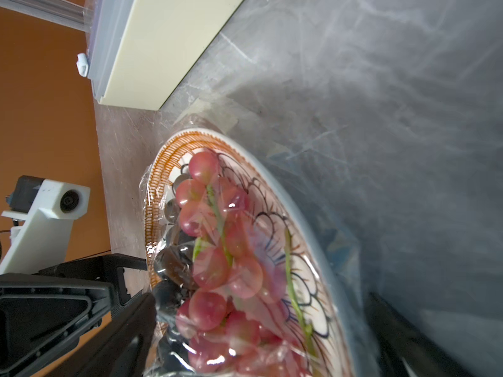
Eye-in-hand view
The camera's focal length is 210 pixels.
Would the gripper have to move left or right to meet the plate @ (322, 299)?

Right, that's it.

